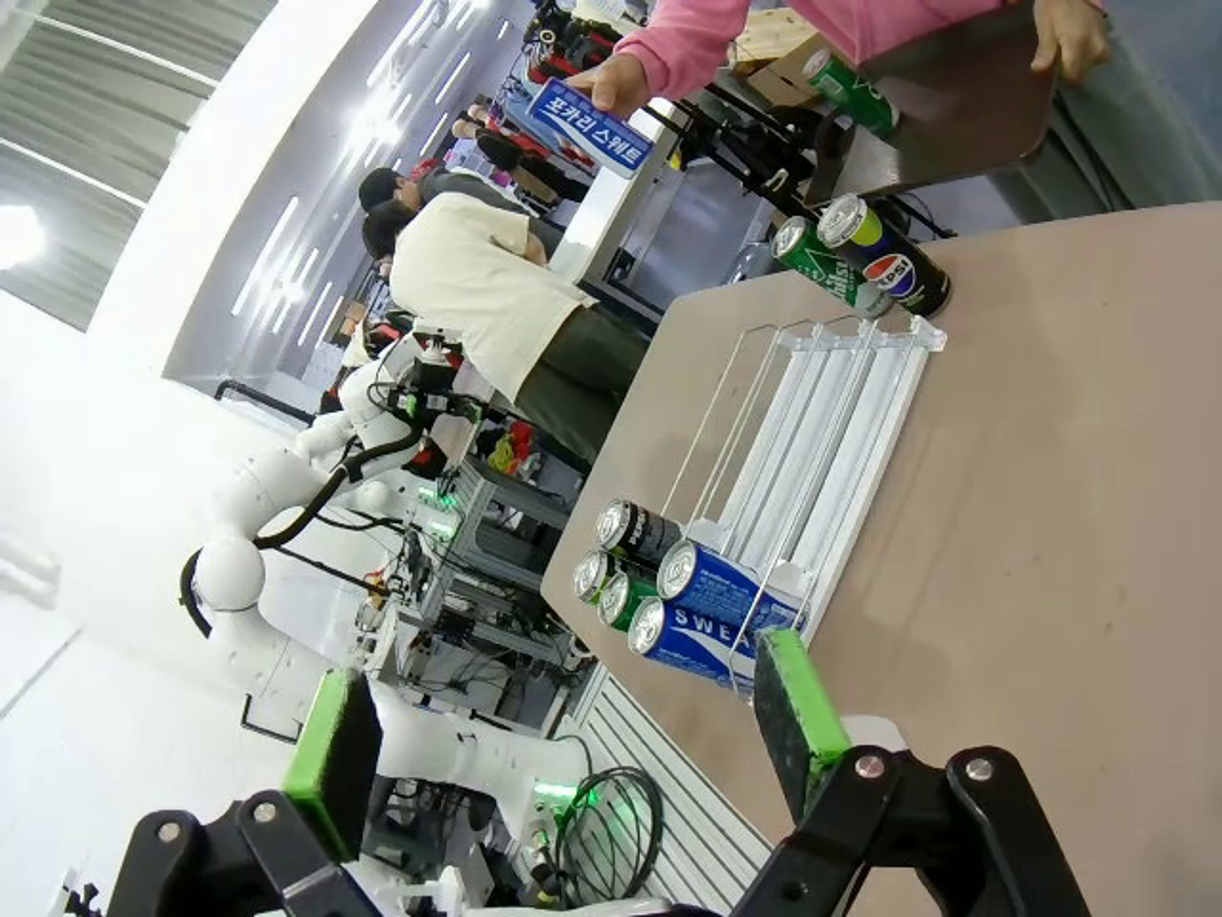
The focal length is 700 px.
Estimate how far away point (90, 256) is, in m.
3.620
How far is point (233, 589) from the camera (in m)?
0.879
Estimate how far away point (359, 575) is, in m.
3.487
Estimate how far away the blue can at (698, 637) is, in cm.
59.5
